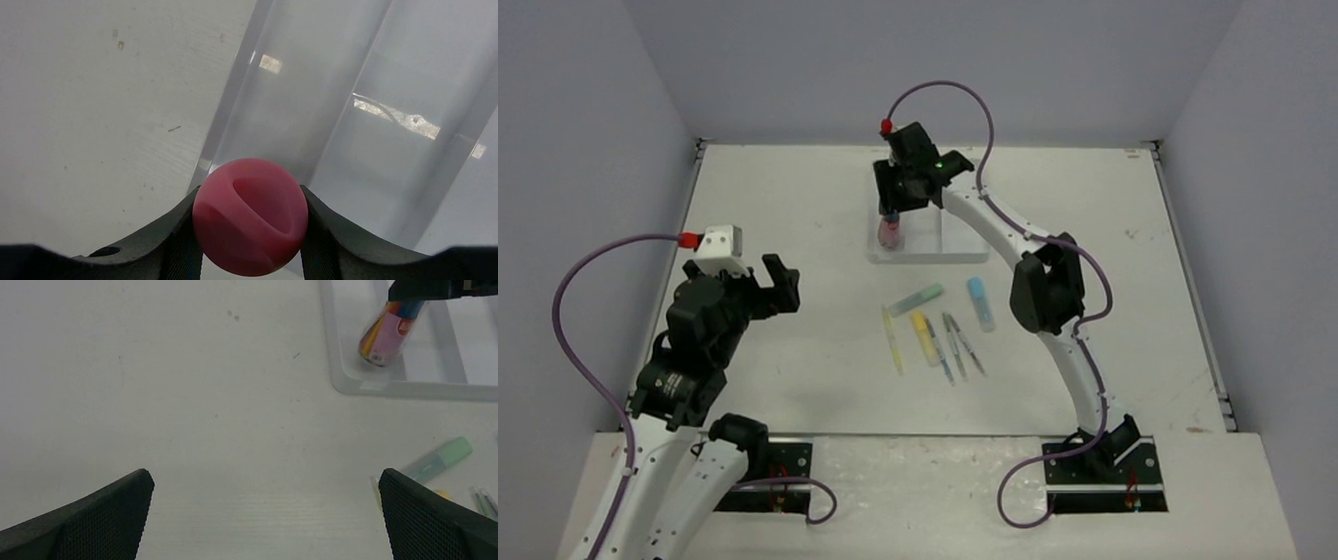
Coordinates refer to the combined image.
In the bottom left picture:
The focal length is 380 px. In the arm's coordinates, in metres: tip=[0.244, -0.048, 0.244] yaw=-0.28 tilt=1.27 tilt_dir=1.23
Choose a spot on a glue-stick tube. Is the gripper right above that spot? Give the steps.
Glue-stick tube: at (384, 342)
Spot straight below the gripper: (225, 558)
Offset right in the image ≈ 0.153 m
Offset up in the image ≈ 0.217 m
Image right, in the arm's axes = (cos(yaw), sin(yaw)) = (cos(-0.28), sin(-0.28)) = (0.961, -0.276)
Image up, in the arm's axes = (-sin(yaw), cos(yaw)) = (0.276, 0.961)
Move = offset right × image right + offset up × image up = 0.153 × (0.961, -0.276) + 0.217 × (0.276, 0.961) = (0.207, 0.166) m
Goal = tip + move = (0.244, -0.048) + (0.207, 0.166) = (0.451, 0.118) m
Length of the move = √(0.207² + 0.166²) = 0.265 m
Lined up (within 0.02 m)? 0.265 ≥ 0.02, so no
